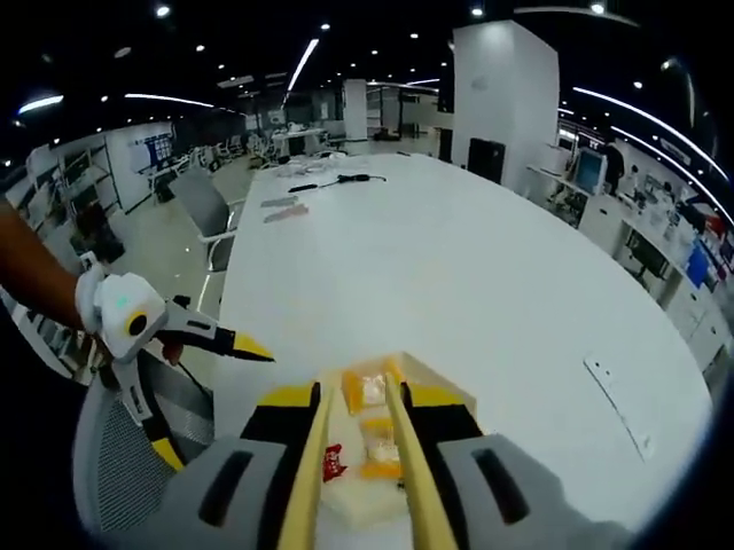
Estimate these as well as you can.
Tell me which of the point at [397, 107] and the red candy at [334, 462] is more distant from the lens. The point at [397, 107].
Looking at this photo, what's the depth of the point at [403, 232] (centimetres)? 61.6 cm.
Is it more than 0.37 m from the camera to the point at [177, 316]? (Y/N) N.
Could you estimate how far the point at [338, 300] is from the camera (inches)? 16.7 in.
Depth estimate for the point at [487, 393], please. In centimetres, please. 27.2 cm.
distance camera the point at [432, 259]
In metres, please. 0.518 m.
